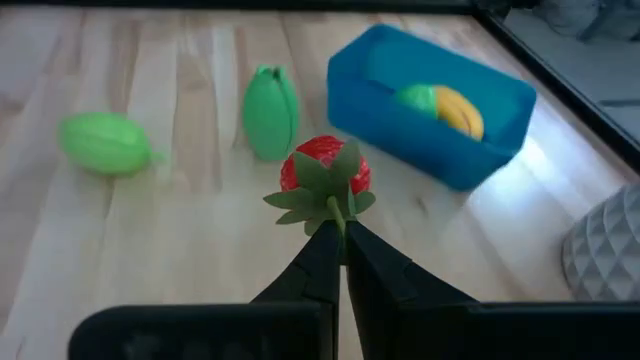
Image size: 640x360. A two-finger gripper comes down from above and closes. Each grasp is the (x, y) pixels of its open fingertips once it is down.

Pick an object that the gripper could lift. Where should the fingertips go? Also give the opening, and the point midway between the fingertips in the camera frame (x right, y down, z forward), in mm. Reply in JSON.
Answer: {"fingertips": [[61, 175], [156, 135]], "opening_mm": 77, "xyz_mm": [-171, -22, 268]}

